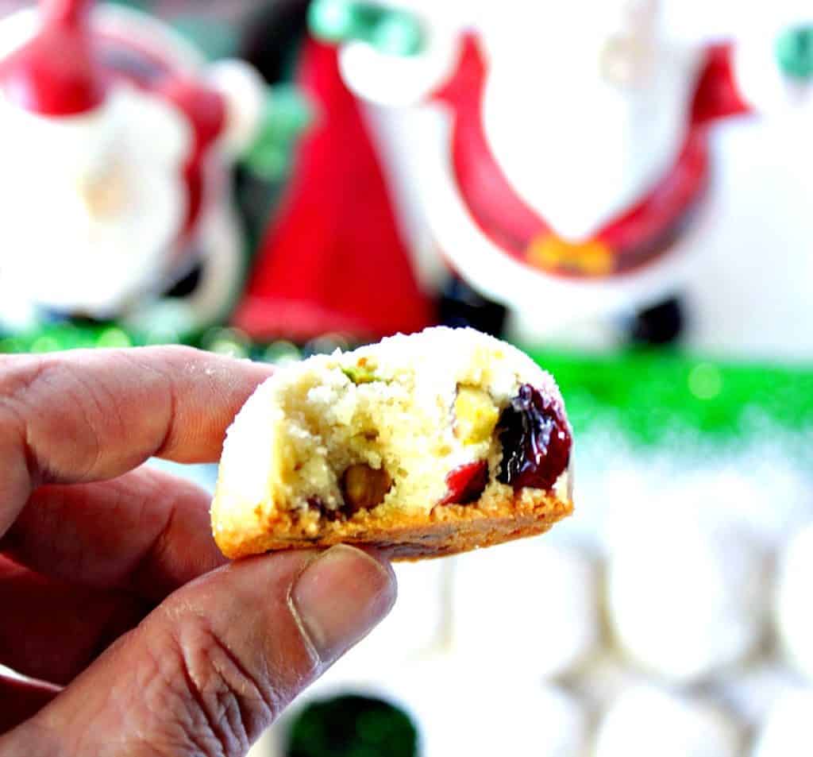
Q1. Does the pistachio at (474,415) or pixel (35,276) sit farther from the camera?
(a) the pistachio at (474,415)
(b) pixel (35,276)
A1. (b) pixel (35,276)

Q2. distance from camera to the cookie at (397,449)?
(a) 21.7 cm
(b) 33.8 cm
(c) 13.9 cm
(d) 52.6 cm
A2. (a) 21.7 cm

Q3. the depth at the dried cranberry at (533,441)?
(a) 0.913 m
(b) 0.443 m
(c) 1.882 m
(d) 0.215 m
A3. (d) 0.215 m

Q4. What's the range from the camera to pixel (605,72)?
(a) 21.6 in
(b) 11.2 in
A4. (b) 11.2 in

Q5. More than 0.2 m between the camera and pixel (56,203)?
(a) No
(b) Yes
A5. (b) Yes

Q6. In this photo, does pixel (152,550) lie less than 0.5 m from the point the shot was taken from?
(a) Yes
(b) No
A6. (a) Yes

